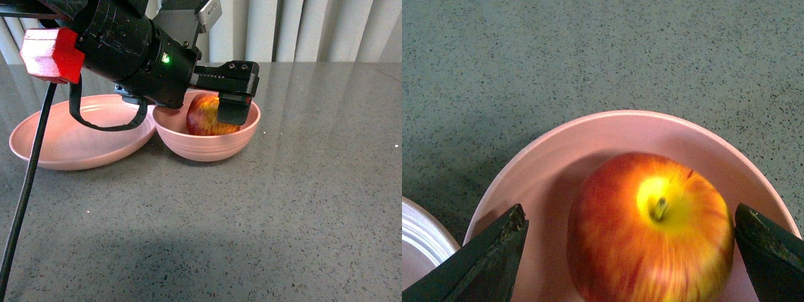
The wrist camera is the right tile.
[request] can u tell if the bowl at (554, 164) is left or right of gripper
[reply] Left
[request] Could you estimate how far the apple at (650, 229) is from the fingertips of the gripper? Roughly is fine. Write numbers in words.
[reply] Two centimetres
[request] Give the depth of the bowl at (554, 164) relative to the camera. Roughly is fine. Write numbers in words.
[reply] Thirteen centimetres
